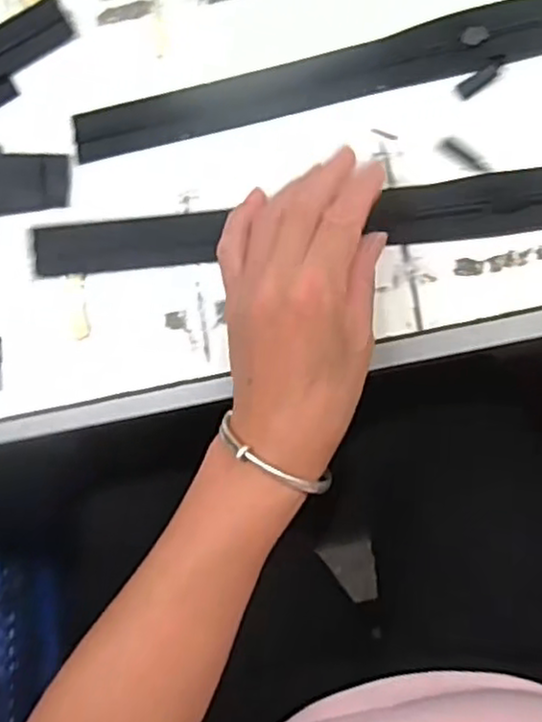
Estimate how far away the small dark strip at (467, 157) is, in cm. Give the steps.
Edges: (442, 139), (487, 173)
Real size: about 3.1 cm
Size in the image = sqrt((487 - 442)^2 + (173 - 139)^2) = 56 px
Focal length: about 700 px
Depth = focal length * real size / size in the image = 700 * 3.1 / 56 = 38.8 cm
